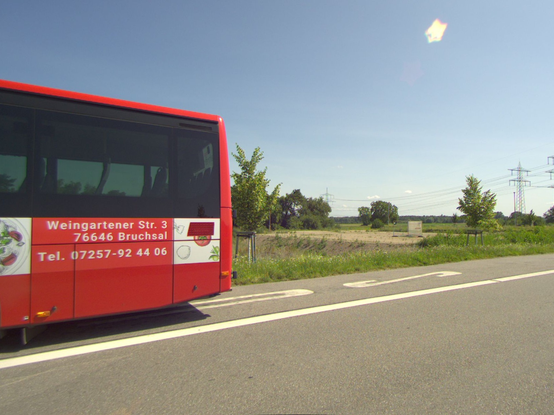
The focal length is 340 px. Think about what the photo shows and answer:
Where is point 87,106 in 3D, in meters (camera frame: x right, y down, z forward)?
(-2.36, -1.21, 4.43)

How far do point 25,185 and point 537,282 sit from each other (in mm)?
9256

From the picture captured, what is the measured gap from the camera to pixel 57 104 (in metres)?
4.27

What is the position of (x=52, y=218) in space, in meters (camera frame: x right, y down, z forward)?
(-2.59, 0.12, 4.11)

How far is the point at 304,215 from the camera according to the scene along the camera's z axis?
79.1 m

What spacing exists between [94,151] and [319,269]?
618 cm

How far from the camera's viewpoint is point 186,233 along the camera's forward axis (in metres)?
4.79

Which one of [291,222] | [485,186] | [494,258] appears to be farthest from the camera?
[291,222]

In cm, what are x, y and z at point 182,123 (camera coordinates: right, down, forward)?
(-133, -114, 495)

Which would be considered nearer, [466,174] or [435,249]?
[435,249]

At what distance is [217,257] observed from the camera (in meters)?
5.00

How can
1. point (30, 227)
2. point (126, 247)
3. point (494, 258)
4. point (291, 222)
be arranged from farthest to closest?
point (291, 222), point (494, 258), point (126, 247), point (30, 227)

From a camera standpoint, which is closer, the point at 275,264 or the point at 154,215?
the point at 154,215

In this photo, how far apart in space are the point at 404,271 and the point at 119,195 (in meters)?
7.00

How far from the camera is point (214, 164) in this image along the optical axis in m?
5.14

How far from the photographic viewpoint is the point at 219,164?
16.6ft

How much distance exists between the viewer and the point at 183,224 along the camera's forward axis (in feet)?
15.7

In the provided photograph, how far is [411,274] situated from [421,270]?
967 mm

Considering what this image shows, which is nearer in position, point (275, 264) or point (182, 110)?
point (182, 110)

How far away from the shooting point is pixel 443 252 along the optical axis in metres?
12.6

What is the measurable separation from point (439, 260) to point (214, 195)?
9.18m

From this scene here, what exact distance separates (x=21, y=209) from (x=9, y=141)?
8.29ft

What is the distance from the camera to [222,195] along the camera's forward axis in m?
5.07
